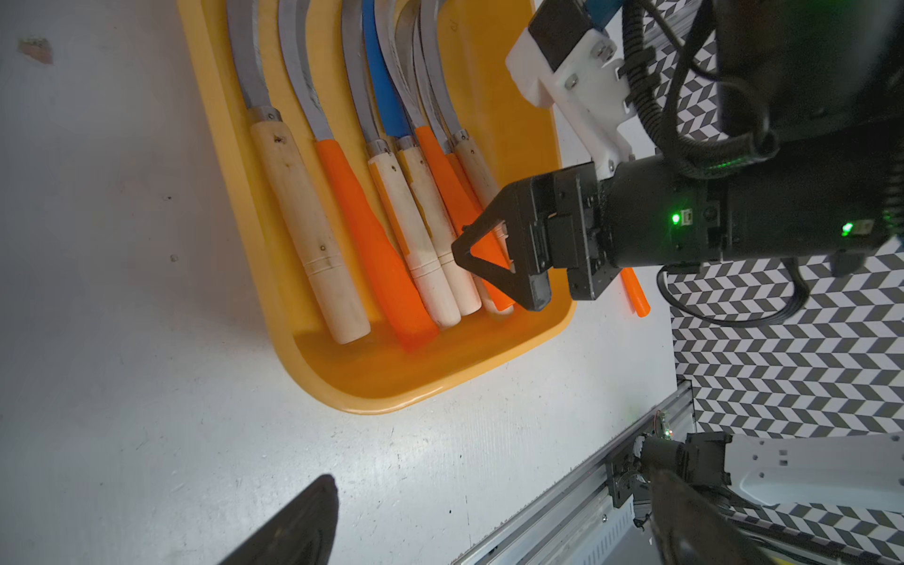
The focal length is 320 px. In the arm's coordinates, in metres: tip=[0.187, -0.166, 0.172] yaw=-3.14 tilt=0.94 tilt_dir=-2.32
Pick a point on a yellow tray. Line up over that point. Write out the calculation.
Yellow tray: at (478, 30)
Where the gripper would land: (309, 409)
Gap right in the picture ≈ 0.112 m
Gap up in the picture ≈ 0.315 m
Picture right, in the arm's axes = (cos(yaw), sin(yaw)) = (cos(-3.14), sin(-3.14)) = (-1.000, -0.002)
Picture up, in the arm's axes = (-sin(yaw), cos(yaw)) = (0.002, -1.000)
Move = gap right × picture right + gap up × picture up = 0.112 × (-1.000, -0.002) + 0.315 × (0.002, -1.000) = (-0.111, -0.315) m
Target = tip + move = (0.187, -0.166) + (-0.111, -0.315) = (0.076, -0.481) m
Length of the move = √((-0.111)² + (-0.315)²) = 0.334 m
Lined up before moving (within 0.02 m)? 0.334 ≥ 0.02, so no
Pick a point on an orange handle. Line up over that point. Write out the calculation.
Orange handle: at (412, 324)
Where the gripper would land: (309, 409)
Gap right in the picture ≈ 0.058 m
Gap up in the picture ≈ 0.052 m
Picture right, in the arm's axes = (cos(yaw), sin(yaw)) = (cos(-3.14), sin(-3.14)) = (-1.000, -0.002)
Picture up, in the arm's axes = (-sin(yaw), cos(yaw)) = (0.002, -1.000)
Move = gap right × picture right + gap up × picture up = 0.058 × (-1.000, -0.002) + 0.052 × (0.002, -1.000) = (-0.058, -0.052) m
Target = tip + move = (0.187, -0.166) + (-0.058, -0.052) = (0.129, -0.218) m
Length of the move = √((-0.058)² + (-0.052)²) = 0.078 m
Lined up before moving (within 0.02 m)? 0.078 ≥ 0.02, so no
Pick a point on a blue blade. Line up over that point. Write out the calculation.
Blue blade: at (393, 118)
Where the gripper would land: (309, 409)
Gap right in the picture ≈ 0.036 m
Gap up in the picture ≈ 0.199 m
Picture right, in the arm's axes = (cos(yaw), sin(yaw)) = (cos(-3.14), sin(-3.14)) = (-1.000, -0.002)
Picture up, in the arm's axes = (-sin(yaw), cos(yaw)) = (0.002, -1.000)
Move = gap right × picture right + gap up × picture up = 0.036 × (-1.000, -0.002) + 0.199 × (0.002, -1.000) = (-0.036, -0.199) m
Target = tip + move = (0.187, -0.166) + (-0.036, -0.199) = (0.151, -0.365) m
Length of the move = √((-0.036)² + (-0.199)²) = 0.202 m
Lined up before moving (within 0.02 m)? 0.202 ≥ 0.02, so no
